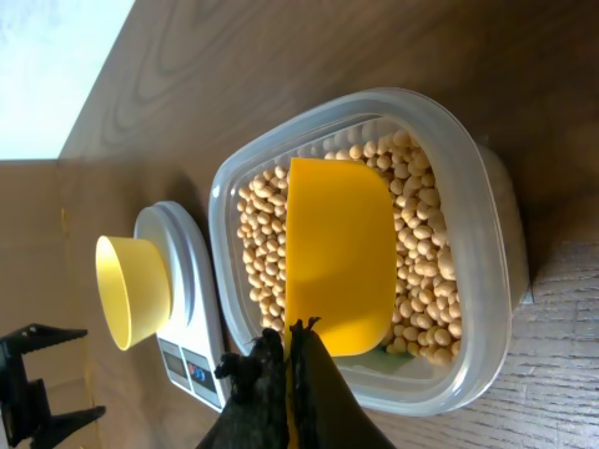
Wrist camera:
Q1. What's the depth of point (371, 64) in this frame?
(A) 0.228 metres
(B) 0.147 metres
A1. A

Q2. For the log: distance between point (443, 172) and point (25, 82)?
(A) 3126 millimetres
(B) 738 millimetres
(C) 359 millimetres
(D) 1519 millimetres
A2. B

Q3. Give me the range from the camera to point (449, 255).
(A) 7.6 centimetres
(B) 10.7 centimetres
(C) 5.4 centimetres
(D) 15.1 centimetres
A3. D

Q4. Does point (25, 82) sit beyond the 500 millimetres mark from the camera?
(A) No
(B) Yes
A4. B

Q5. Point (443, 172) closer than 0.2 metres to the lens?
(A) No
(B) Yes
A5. B

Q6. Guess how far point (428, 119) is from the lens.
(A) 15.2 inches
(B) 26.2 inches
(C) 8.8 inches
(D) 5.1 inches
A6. D

